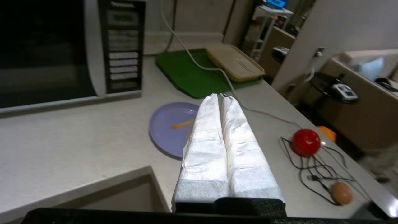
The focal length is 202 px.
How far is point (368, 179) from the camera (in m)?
0.58
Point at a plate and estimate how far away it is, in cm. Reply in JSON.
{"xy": [169, 124], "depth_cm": 55.7}
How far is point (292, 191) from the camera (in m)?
0.50
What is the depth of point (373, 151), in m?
1.40
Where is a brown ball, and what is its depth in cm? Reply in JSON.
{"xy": [341, 193], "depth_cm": 47.6}
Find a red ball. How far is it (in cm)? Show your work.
Pixel: (306, 142)
Endpoints: (298, 155), (312, 130)
Apparent span = sqrt((312 - 298)**2 + (155 - 130)**2) = 29 px
Real span ~ 7.7 cm
Depth = focal length * real span / apparent span = 202 * 7.7 / 29 = 53.6 cm
